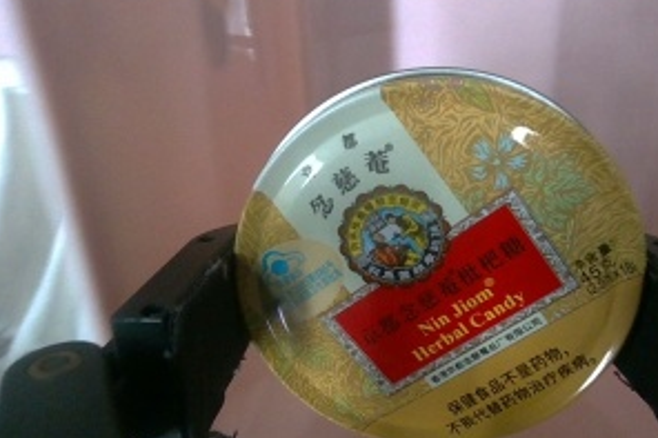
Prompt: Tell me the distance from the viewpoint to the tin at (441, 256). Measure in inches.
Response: 3.1 inches

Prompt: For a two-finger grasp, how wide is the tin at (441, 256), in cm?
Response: 6.6 centimeters

